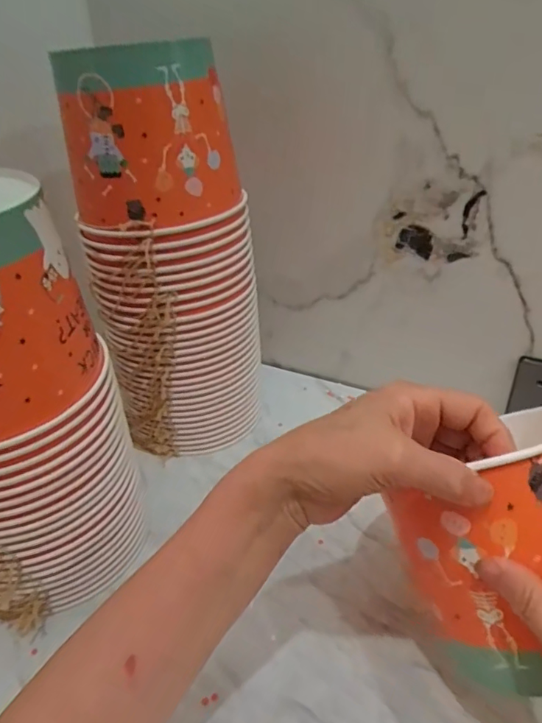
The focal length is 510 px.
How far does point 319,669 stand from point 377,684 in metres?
0.041

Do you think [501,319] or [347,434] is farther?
[501,319]

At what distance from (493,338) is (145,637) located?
1.434ft

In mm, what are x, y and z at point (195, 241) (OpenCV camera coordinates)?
(-67, -107, 454)

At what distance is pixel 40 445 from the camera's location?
338 mm

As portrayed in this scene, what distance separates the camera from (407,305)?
0.566m

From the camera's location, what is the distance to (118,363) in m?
0.515

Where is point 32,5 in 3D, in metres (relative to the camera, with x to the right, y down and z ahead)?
(-0.293, -0.438, 0.627)

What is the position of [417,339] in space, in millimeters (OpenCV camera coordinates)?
(166, -26, 580)

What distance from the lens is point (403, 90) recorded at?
45.5cm

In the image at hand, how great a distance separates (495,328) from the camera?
53.3 cm

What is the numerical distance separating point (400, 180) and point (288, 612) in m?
0.404

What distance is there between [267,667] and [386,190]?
43.4cm

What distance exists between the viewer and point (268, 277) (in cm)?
61.4

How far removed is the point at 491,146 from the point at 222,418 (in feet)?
1.238

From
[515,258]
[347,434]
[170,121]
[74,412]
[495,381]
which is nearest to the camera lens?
[347,434]

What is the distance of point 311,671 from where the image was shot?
367 millimetres

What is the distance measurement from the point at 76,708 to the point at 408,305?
0.462 m

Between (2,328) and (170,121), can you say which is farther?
(170,121)

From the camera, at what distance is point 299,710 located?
0.347 meters

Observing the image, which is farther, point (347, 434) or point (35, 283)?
point (35, 283)

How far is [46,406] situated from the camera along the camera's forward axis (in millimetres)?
334

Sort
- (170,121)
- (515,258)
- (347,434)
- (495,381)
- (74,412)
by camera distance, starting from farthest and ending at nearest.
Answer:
(495,381) > (515,258) > (170,121) > (74,412) > (347,434)
